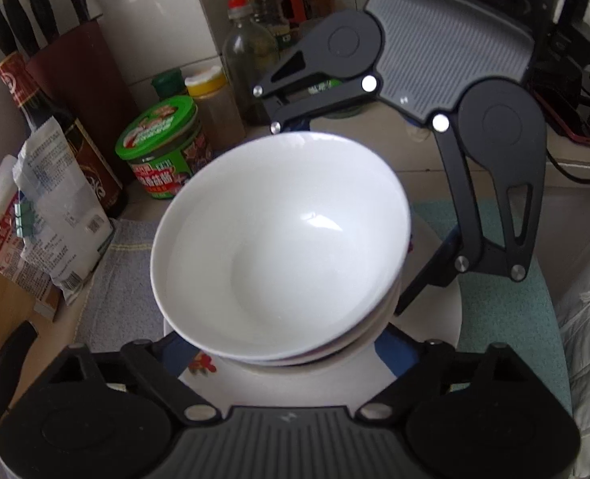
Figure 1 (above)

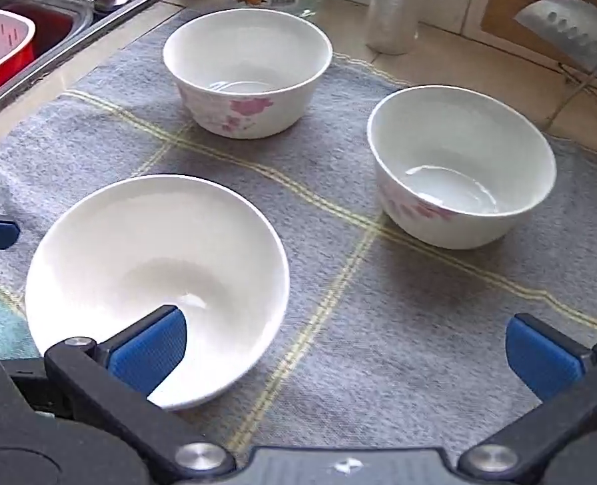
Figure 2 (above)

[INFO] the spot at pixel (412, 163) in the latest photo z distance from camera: 30.8 cm
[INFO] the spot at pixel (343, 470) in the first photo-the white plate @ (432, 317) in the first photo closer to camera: the spot at pixel (343, 470) in the first photo
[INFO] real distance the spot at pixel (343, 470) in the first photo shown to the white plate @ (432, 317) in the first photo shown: 13.7 cm
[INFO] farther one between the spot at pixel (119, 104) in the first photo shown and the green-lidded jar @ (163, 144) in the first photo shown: the spot at pixel (119, 104) in the first photo shown
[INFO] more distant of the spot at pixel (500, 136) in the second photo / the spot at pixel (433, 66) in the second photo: the spot at pixel (433, 66) in the second photo
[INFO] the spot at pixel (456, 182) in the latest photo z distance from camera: 30.6 cm
